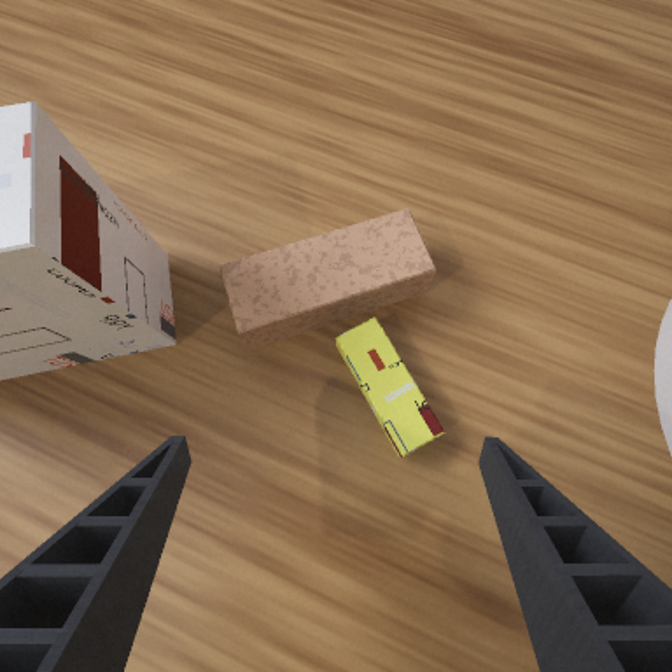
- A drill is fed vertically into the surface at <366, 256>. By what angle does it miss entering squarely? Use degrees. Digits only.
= 0
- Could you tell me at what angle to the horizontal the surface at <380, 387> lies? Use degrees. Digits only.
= 0
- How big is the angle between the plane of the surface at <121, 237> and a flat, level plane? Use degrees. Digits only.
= 90
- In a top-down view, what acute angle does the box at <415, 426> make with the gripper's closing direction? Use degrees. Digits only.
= 61
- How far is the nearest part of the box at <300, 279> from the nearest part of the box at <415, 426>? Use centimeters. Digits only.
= 0.8
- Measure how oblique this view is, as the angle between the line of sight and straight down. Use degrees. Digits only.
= 17
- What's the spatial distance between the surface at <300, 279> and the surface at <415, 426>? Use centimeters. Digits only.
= 8.2
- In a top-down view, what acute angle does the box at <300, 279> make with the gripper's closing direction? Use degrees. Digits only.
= 19
